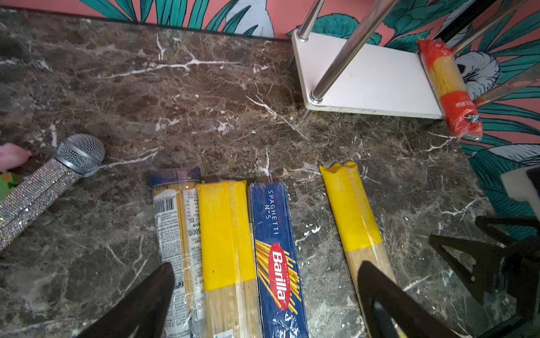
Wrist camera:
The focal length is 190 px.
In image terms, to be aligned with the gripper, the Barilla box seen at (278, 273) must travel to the left.
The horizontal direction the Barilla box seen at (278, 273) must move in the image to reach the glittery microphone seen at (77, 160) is left.
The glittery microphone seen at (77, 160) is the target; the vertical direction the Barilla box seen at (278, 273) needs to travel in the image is up.
